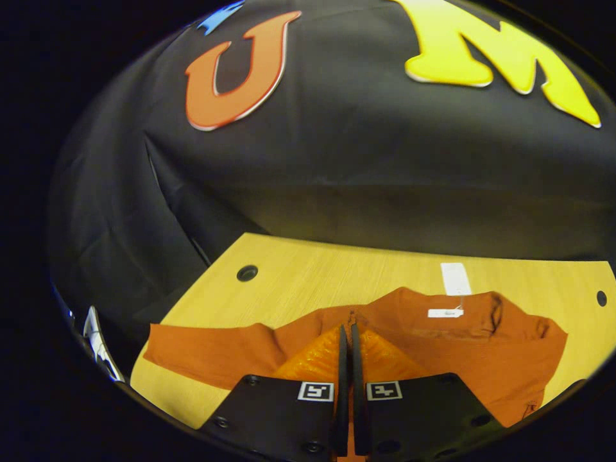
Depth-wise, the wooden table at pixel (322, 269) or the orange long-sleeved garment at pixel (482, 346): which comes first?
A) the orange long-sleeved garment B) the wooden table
A) the orange long-sleeved garment
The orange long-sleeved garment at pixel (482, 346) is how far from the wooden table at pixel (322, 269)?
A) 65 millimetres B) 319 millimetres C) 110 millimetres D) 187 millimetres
B) 319 millimetres
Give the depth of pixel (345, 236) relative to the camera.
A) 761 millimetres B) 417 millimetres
B) 417 millimetres
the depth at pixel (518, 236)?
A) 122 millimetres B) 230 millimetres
B) 230 millimetres
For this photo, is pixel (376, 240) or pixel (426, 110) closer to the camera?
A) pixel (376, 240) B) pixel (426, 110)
B) pixel (426, 110)
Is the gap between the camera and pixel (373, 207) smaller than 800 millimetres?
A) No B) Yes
B) Yes
